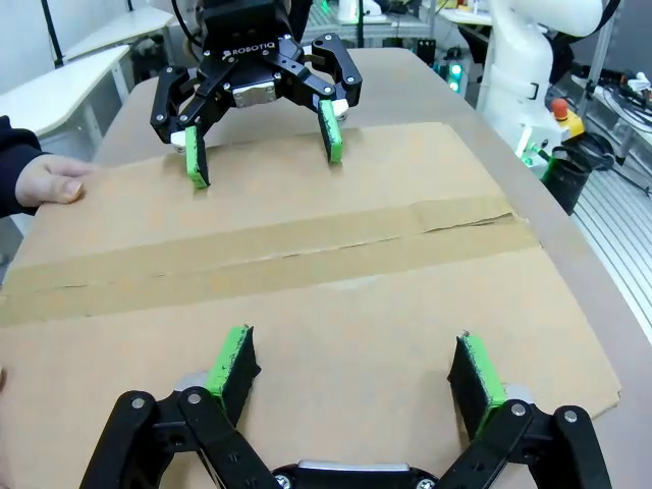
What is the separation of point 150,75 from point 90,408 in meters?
2.77

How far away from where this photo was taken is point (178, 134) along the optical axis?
0.745 feet

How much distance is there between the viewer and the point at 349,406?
0.433ft

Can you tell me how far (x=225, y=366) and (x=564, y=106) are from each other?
0.84 meters

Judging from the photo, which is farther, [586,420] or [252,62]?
[252,62]

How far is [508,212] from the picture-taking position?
8.04 inches

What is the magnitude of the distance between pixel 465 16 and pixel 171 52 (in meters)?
1.81

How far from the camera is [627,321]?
10.28 inches

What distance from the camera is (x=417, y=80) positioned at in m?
0.59

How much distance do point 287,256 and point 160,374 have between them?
0.287 ft

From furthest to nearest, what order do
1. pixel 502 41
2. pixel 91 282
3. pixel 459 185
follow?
pixel 502 41
pixel 459 185
pixel 91 282

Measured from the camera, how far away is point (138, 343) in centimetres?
15.7

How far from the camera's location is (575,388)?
0.13m

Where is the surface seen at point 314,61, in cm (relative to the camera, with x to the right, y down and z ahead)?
(-1.0, -14.7, 26.3)

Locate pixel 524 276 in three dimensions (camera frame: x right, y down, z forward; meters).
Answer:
(0.101, 0.014, 0.170)

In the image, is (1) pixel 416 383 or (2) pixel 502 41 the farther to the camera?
(2) pixel 502 41

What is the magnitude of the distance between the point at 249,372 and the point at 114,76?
5.305 feet

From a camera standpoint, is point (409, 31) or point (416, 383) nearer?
point (416, 383)

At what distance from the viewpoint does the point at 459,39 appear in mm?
2060

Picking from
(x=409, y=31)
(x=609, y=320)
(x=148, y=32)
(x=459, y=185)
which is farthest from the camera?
(x=409, y=31)

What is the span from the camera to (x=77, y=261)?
0.20 metres

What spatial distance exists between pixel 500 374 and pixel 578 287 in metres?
0.23

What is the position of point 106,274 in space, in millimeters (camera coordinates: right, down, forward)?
(-128, 14, 188)
